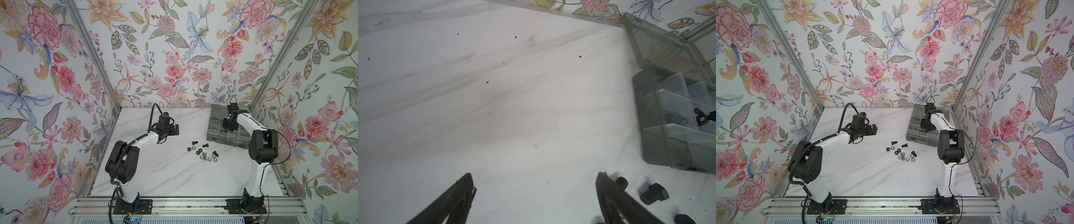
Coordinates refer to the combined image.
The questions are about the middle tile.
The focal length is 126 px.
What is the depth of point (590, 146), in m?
0.23
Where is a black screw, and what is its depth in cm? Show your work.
Position in the image: (654, 194)
Edge pixels: (641, 200), (665, 189)
Apparent size = √((665 − 641)² + (200 − 189)²) = 26 px
True size ≈ 4.4 cm
Distance = focal length × true size ÷ apparent size = 126 × 4.4 ÷ 26 = 21.3 cm
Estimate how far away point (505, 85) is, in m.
0.21
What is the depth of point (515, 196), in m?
0.17
